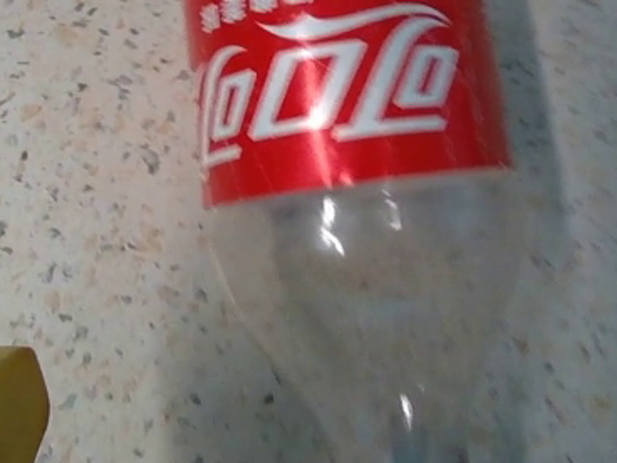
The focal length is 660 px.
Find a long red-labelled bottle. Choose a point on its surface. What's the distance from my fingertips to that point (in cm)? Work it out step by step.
Where the fingertips would meet: pixel (369, 379), depth ≈ 9.3 cm
Long red-labelled bottle: pixel (354, 155), depth ≈ 10.3 cm
Ahead = object depth - fingertip depth = 10.3 - 9.3 = 1.0 cm
Right of the fingertips ≈ -0.2 cm
Down from the fingertips ≈ -3.2 cm
Total distance = √(ahead² + right² + down²) = √(1.0² + (-0.2)² + (-3.2)²) = 3.4 cm
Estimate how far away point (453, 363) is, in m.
0.118
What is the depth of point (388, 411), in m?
0.118
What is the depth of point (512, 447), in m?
0.163
